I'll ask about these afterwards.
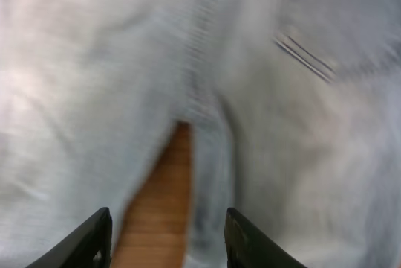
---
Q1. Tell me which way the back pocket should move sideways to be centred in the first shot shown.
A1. left

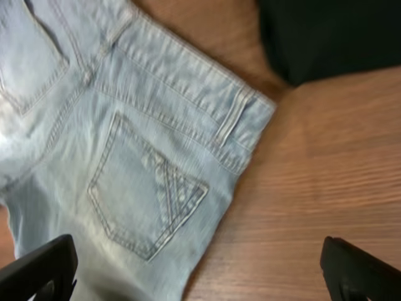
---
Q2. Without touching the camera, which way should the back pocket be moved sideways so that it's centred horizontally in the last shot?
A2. right

